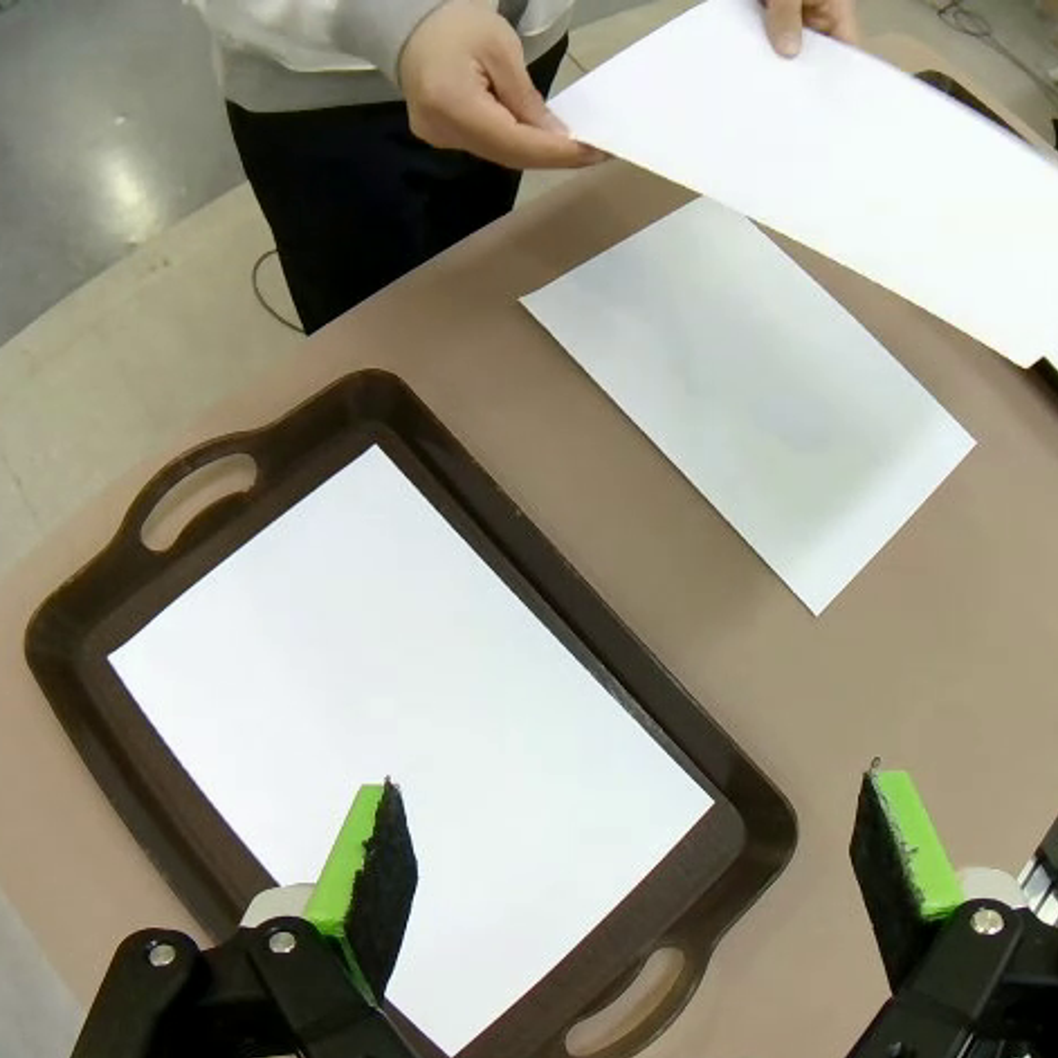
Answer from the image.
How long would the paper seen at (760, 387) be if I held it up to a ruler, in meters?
0.291 meters end to end.

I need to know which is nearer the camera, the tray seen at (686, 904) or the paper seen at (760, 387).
The tray.

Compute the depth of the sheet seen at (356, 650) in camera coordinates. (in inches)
The camera is 17.4 inches from the sheet seen at (356, 650).

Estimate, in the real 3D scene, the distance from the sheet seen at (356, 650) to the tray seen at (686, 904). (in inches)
Looks like 9.3 inches.

